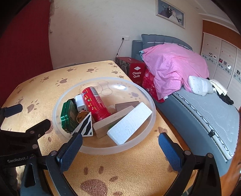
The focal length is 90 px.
<question>How much more distant from the viewpoint is the spot at pixel (122,67) than the spot at pixel (76,110) (centimetres)? No need to be exact. Format: JSON</question>
<answer>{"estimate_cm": 125}</answer>
<question>Given 44 centimeters, is the glossy red printed can at pixel (94,103) nearer the camera than that? Format: JSON</question>
<answer>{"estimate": true}</answer>
<question>Camera-to-matt pale wooden block at pixel (105,121) range (centimetres)? No need to be exact. Format: JSON</question>
<answer>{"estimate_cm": 16}</answer>
<question>Is the fuzzy yellow paw-print cloth at pixel (45,84) out past 20 centimeters from the camera? Format: JSON</question>
<answer>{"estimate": true}</answer>
